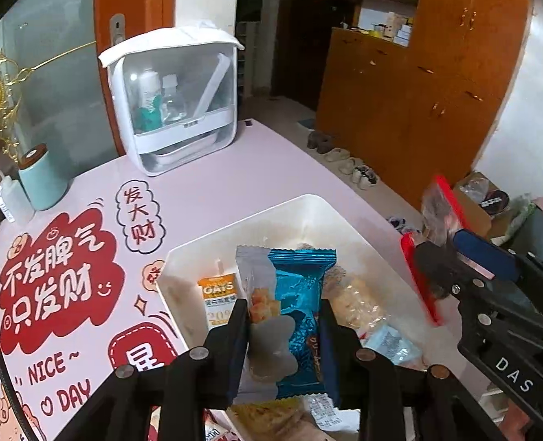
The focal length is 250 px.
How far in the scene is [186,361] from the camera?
0.069 meters

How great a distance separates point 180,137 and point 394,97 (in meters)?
1.583

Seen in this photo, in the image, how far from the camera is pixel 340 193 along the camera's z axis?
50.2cm

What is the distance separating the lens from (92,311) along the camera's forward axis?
0.284m

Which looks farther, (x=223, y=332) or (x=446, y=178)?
(x=446, y=178)

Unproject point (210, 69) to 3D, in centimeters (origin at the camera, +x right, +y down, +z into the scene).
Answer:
(-12.5, -31.3, 43.9)

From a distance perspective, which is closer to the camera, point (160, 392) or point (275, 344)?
point (160, 392)

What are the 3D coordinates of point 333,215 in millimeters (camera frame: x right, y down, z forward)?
(84, -7, 337)

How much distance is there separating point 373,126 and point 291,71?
1.583 metres

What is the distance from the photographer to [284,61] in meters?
2.687

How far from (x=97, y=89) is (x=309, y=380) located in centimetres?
69.6

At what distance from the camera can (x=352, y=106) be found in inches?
69.84

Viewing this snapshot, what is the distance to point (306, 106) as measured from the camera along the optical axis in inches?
110.62

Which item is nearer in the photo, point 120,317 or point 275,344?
point 275,344

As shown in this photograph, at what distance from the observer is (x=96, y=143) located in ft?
1.745

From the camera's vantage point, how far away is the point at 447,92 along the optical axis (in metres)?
1.105

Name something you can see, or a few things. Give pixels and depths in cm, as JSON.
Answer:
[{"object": "teal-and-grey snack packet", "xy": [301, 294], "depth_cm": 10.9}]

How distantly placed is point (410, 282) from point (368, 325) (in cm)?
15.1
